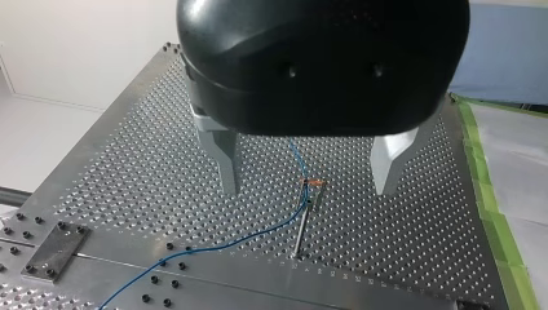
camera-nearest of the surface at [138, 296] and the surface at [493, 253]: The surface at [138, 296].
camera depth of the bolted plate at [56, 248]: 58.3 centimetres.
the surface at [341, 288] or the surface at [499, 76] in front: The surface at [341, 288].
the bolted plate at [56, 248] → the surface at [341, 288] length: 42.9 centimetres.
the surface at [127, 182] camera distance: 70.4 centimetres.
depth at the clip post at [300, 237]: 60.2 centimetres.
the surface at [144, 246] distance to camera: 60.9 centimetres.
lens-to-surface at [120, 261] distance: 58.5 centimetres.
